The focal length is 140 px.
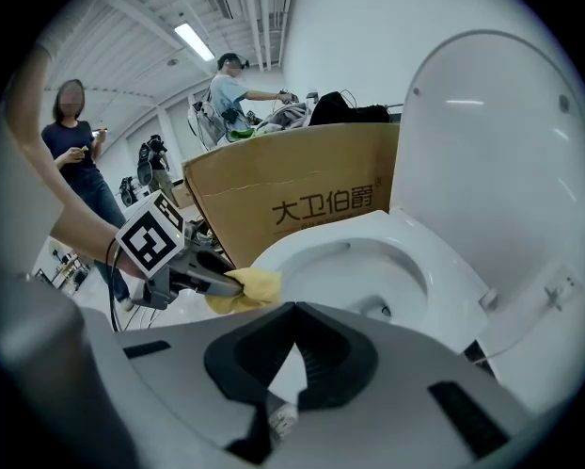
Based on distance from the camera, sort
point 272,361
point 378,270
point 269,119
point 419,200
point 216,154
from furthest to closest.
point 269,119, point 378,270, point 216,154, point 419,200, point 272,361

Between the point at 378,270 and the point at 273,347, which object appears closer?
the point at 273,347

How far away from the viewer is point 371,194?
17.41 inches

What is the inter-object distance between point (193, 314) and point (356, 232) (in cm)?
90.9

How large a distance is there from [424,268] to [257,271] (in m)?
0.303

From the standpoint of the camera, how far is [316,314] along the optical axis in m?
0.084

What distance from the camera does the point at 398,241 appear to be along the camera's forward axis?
0.880 feet

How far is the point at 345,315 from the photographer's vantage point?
8.2 centimetres

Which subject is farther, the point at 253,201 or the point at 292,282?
the point at 253,201

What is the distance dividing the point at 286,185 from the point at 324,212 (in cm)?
15.3

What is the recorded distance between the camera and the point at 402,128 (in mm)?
236

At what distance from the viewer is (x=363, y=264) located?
0.381 m

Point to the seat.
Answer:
(442,280)

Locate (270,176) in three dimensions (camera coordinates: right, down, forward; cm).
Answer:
(-6.2, -16.1, 37.7)

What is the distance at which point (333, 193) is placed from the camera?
16.93 inches

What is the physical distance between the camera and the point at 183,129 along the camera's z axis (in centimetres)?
268.7

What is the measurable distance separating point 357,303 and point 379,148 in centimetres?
47.8

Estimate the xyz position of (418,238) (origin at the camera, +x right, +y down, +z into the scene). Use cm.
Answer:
(26.7, 0.9, 24.4)
